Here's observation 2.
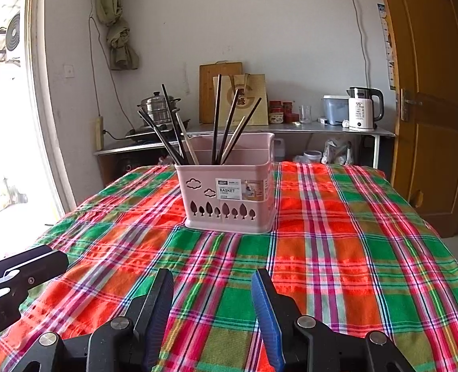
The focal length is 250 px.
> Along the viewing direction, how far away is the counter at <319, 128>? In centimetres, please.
131
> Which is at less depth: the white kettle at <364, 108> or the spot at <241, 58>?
white kettle at <364, 108>
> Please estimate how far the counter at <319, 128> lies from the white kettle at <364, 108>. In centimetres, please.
30
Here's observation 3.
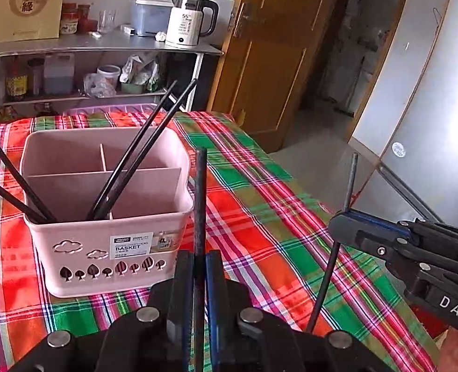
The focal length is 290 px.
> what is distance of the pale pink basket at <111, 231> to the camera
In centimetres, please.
22
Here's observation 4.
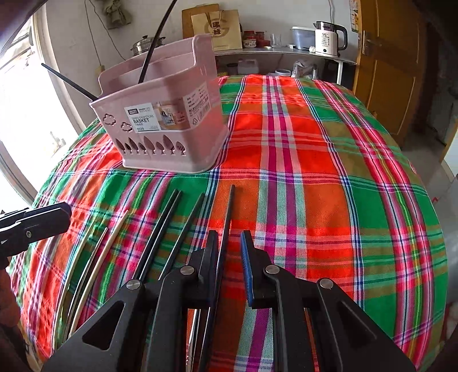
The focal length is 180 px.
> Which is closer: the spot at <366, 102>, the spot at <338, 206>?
spot at <338, 206>
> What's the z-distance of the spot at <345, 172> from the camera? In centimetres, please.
16
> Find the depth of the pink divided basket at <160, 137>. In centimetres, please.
17
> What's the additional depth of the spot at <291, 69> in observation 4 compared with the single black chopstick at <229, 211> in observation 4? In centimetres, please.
98
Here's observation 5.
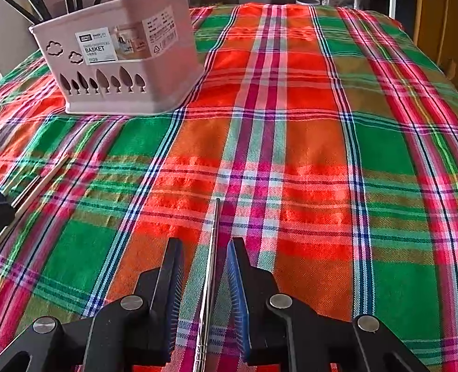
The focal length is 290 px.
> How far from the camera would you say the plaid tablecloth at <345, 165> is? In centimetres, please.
18
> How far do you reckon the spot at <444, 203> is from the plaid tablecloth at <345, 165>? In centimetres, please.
7
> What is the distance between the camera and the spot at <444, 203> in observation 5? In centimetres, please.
15
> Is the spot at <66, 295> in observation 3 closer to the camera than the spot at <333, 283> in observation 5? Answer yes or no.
no
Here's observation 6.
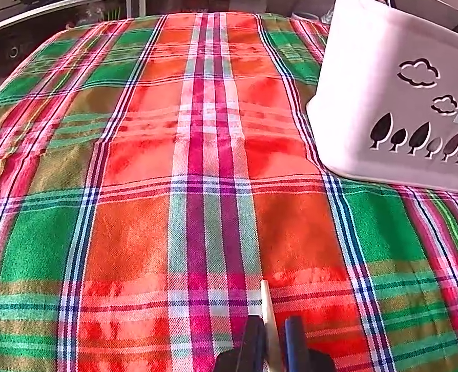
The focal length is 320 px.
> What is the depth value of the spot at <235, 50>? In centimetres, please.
33
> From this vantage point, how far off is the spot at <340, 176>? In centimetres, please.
19
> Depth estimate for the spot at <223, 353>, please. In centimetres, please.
9
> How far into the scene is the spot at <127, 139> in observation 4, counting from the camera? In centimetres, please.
18
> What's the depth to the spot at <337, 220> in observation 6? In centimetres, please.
16
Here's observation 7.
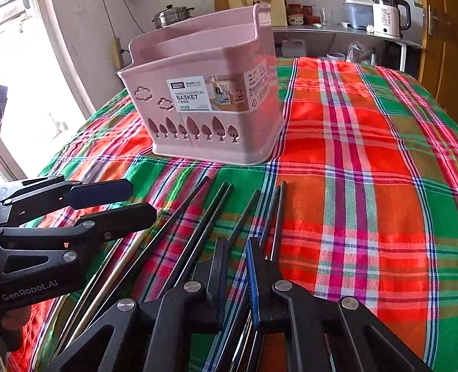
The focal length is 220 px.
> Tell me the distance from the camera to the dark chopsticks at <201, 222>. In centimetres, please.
16
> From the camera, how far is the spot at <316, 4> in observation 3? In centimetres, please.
144
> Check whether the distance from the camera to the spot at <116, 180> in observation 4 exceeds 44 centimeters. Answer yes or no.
no
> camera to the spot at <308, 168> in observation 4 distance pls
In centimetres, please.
17
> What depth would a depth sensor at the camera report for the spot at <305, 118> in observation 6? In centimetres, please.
24
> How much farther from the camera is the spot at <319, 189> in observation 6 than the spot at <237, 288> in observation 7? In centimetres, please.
5
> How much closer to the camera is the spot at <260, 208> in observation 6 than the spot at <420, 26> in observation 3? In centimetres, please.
177
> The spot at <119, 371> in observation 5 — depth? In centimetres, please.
5
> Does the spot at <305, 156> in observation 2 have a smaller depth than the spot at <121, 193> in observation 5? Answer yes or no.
no
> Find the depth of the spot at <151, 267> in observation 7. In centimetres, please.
15
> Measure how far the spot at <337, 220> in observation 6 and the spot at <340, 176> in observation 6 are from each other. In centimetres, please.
4
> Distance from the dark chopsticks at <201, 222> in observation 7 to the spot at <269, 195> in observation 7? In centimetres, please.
6
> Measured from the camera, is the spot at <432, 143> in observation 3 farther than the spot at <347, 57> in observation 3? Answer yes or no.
no
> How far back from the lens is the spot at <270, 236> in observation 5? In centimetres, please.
15
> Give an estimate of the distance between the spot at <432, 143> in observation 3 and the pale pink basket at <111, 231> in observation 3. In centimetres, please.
100
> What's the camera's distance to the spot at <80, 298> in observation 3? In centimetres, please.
25
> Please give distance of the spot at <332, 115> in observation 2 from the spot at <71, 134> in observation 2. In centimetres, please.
162
